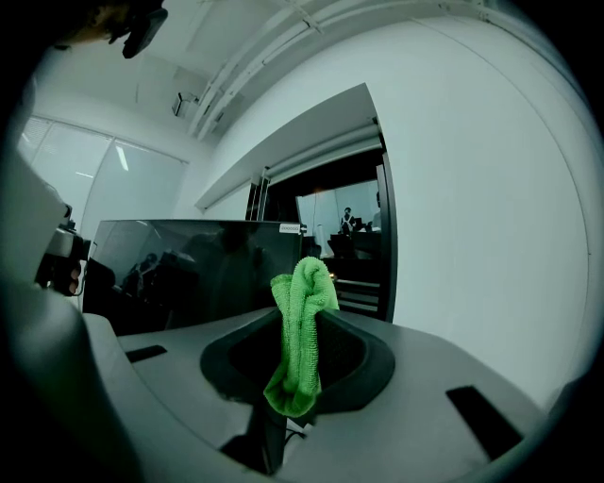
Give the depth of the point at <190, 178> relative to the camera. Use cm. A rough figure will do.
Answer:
That's 160 centimetres.
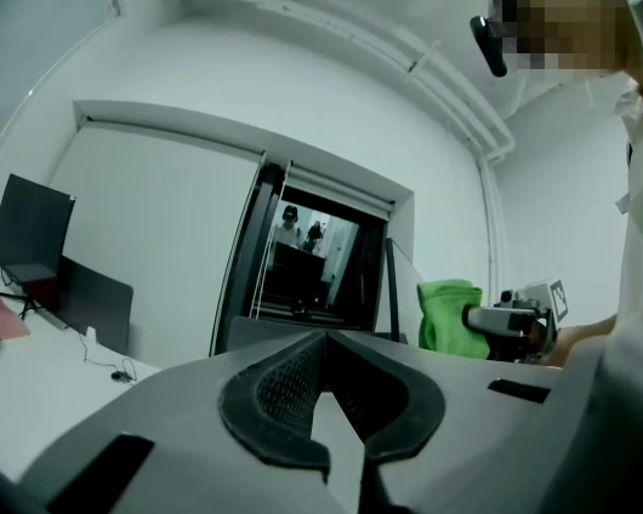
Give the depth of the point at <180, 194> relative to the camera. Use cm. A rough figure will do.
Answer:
That's 68 centimetres.
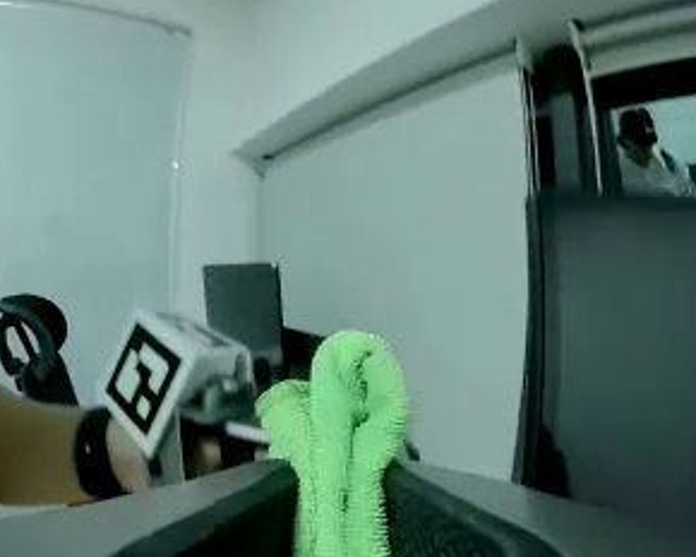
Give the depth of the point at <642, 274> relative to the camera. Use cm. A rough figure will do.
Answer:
That's 10 centimetres.
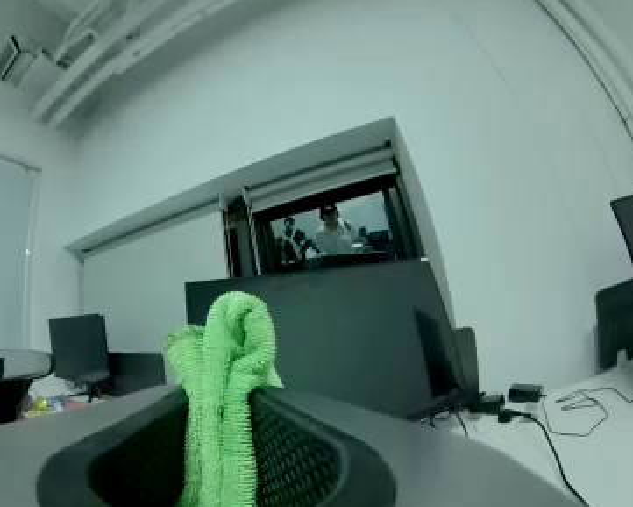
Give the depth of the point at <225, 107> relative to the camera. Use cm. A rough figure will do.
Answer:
That's 119 centimetres.
